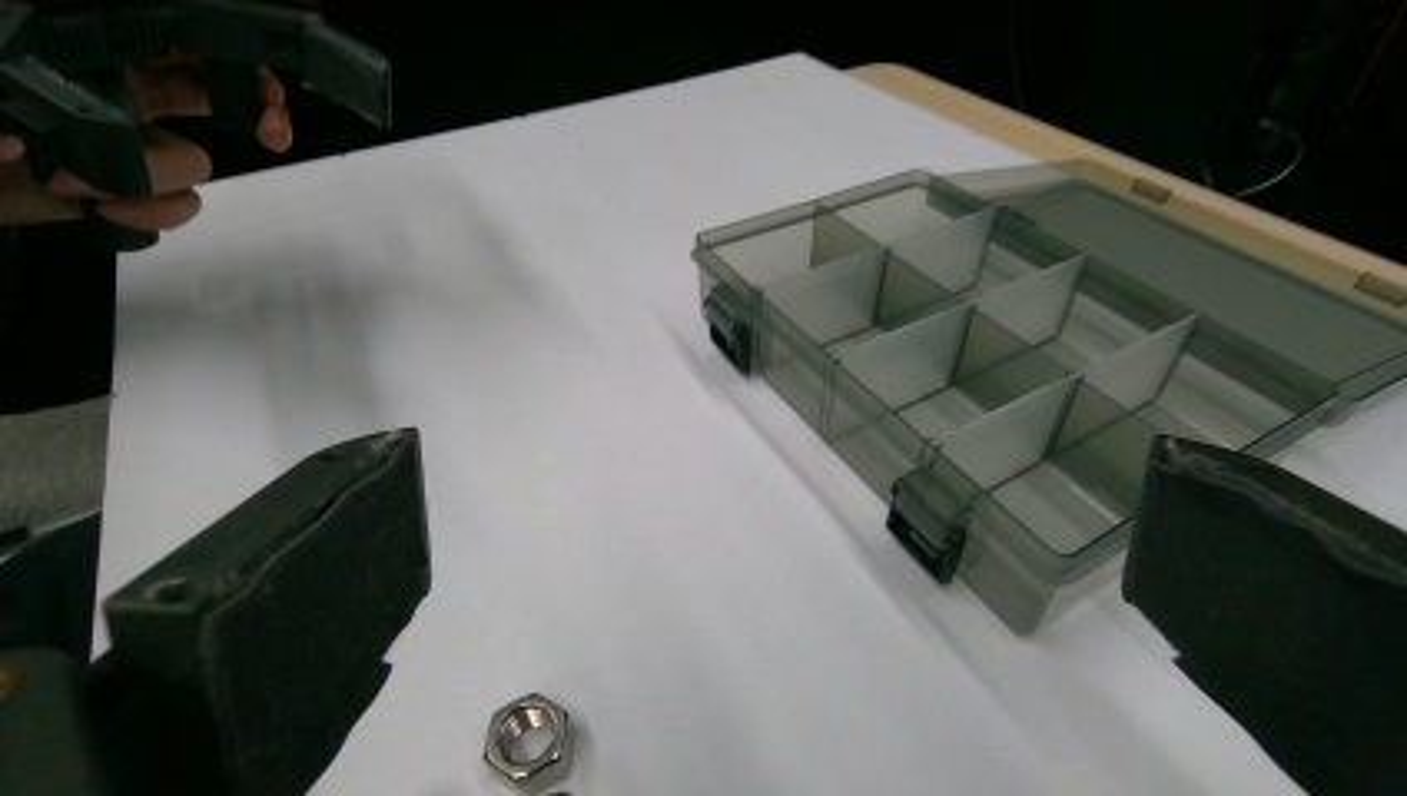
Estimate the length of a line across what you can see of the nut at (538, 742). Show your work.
Physical size ≈ 2.3 cm
Opposite edges: (486, 742), (572, 742)
Size in pixels = 572 - 486 = 86 px
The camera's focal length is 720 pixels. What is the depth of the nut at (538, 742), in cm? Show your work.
Depth = focal length * physical size / size in pixels = 720 * 2.3 / 86 = 19.3 cm
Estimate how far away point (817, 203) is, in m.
0.329
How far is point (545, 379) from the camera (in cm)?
30.8
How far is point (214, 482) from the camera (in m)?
0.272
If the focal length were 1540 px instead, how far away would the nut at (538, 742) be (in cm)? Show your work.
Depth = focal length * physical size / size in pixels = 1540 * 2.3 / 86 = 41.2 cm
